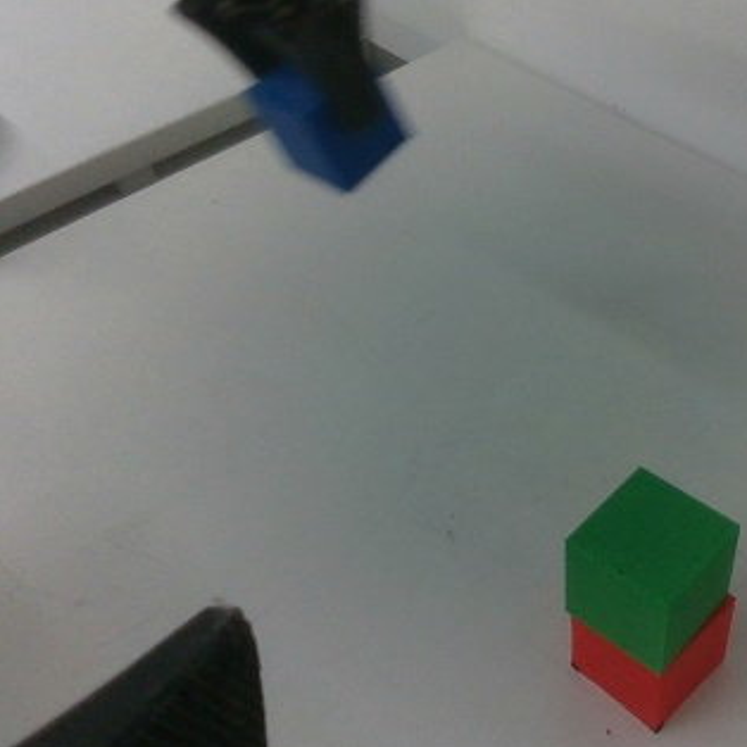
> From this photo, how wide is the green cube, in centimeters?
6.2 cm or so.
> Say the depth of the green cube. Measure in centimeters.
The depth is 41.4 cm.
